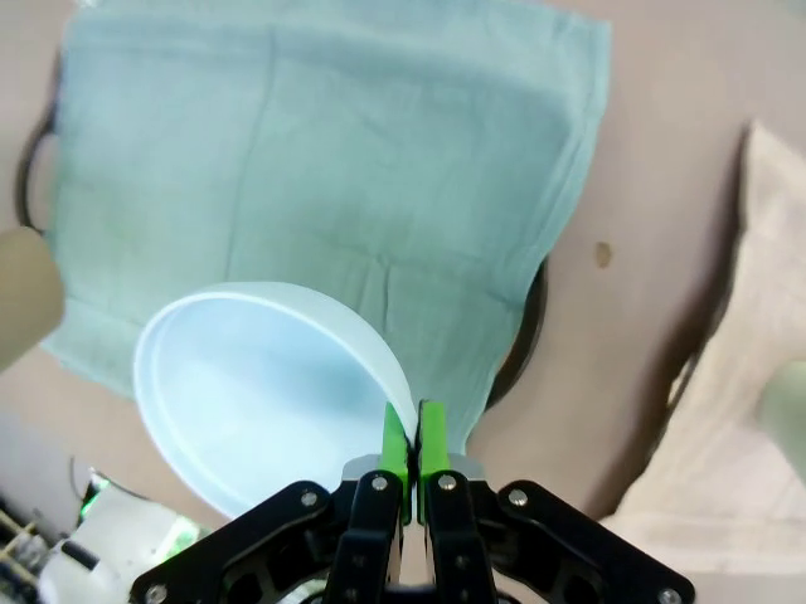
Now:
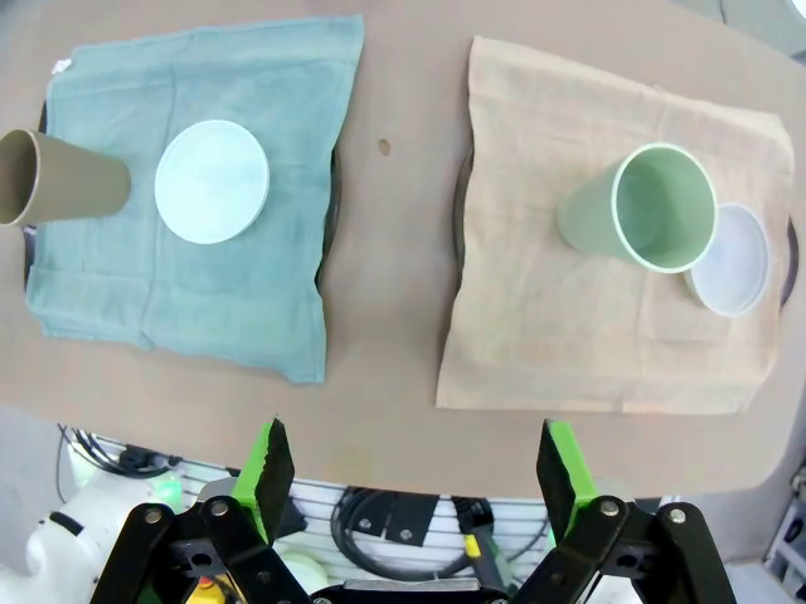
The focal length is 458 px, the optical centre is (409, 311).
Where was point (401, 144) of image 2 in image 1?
[626, 258]
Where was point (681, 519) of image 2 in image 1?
on the gripper
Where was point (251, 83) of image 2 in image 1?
[414, 95]
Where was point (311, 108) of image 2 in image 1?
[513, 172]
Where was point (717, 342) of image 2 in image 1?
out of view
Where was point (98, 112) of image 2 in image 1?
[142, 78]
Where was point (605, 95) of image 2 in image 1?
out of view
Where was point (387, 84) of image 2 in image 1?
[629, 158]
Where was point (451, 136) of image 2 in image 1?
[691, 264]
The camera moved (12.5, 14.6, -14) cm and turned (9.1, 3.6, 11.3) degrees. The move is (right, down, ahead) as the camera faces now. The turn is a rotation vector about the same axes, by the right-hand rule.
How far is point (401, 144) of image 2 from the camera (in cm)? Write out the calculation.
Match in image 1: (626, 258)
Lens distortion: too large to triangulate
Estimated depth ~ 42.2 cm
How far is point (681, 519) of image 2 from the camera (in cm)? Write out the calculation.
Match in image 1: it moves with the camera, so can't triangulate
Estimated depth ~ 8.9 cm
